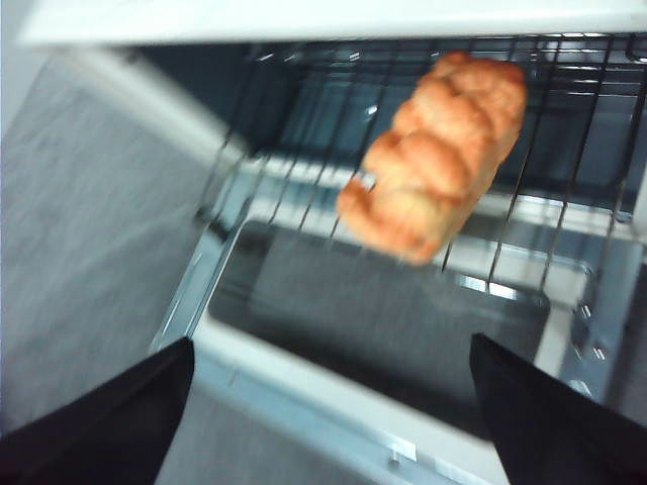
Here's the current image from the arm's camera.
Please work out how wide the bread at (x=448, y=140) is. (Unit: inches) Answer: 2.2in
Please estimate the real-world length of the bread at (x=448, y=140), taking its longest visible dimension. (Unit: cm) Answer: I make the bread at (x=448, y=140) about 10.4cm.
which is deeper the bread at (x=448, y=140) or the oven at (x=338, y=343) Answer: The farther one is the oven.
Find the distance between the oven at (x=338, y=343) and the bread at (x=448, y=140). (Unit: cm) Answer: Best guess: 17.5cm.
